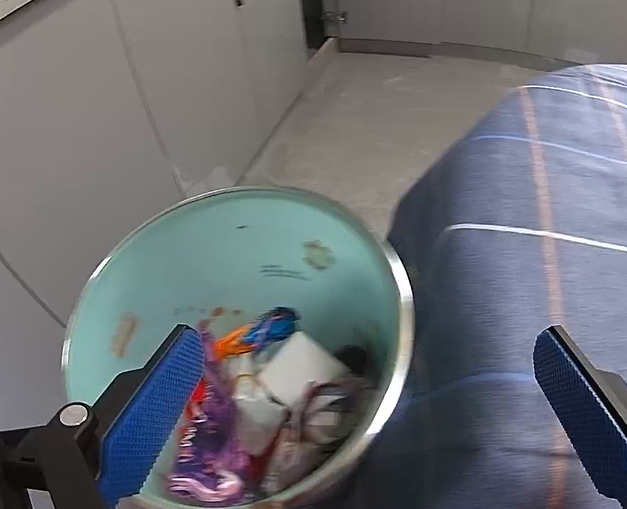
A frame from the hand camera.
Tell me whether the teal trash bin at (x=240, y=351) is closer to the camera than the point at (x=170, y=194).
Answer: yes
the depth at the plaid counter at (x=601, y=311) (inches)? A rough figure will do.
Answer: 7 in.
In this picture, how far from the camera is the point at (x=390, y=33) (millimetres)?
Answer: Approximately 1577 mm.
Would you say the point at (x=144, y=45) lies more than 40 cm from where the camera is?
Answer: yes
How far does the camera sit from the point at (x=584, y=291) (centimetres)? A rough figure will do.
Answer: Around 18 cm.
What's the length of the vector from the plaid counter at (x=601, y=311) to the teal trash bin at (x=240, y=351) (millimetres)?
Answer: About 291 mm, straight-line.
